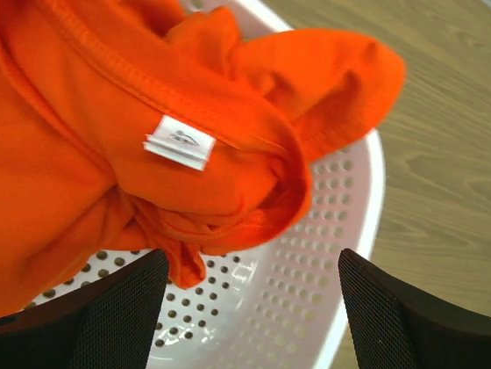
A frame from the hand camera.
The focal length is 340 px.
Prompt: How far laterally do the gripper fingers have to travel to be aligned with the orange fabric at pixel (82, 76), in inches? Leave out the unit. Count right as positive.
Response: -3.1

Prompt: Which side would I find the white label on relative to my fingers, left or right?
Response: left

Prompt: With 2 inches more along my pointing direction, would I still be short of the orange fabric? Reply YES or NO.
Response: YES

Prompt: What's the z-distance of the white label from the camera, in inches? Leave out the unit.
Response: 6.0

